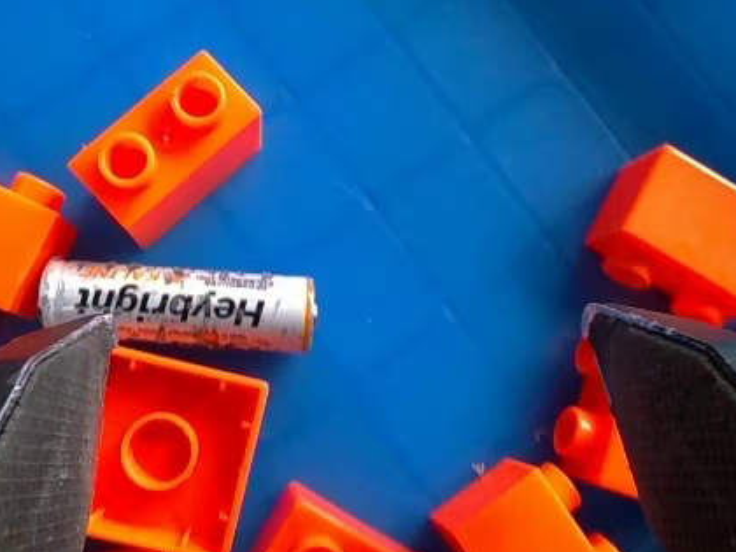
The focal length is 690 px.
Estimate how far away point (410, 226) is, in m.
0.131
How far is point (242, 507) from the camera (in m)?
0.120
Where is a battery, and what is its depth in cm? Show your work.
Location: (174, 307)
Opposite edges: (38, 296), (316, 316)
Apparent span = √((316 − 38)² + (316 − 296)²) = 279 px
True span ≈ 4.6 cm
Depth = focal length × true span / apparent span = 690 × 4.6 / 279 = 11.4 cm
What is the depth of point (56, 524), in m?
0.077
